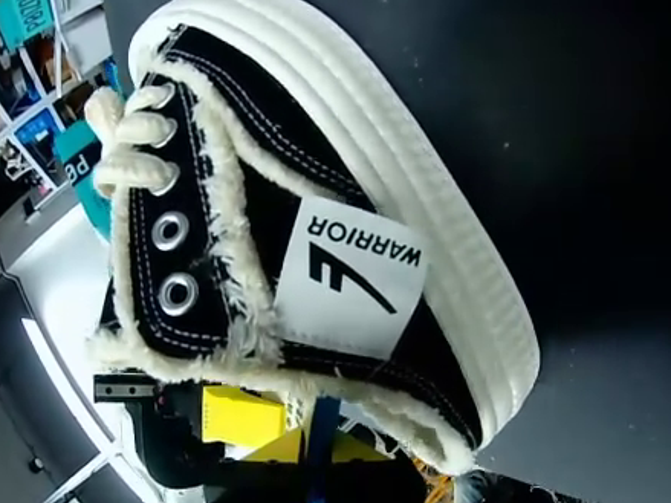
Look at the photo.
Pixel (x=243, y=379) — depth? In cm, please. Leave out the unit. 7.4
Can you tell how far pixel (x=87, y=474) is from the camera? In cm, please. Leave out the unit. 88.3
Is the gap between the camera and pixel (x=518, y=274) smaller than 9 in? Yes.
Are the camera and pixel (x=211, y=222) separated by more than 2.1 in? Yes.
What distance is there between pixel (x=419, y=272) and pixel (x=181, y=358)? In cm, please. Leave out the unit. 6.7
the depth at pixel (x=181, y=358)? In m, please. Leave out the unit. 0.071
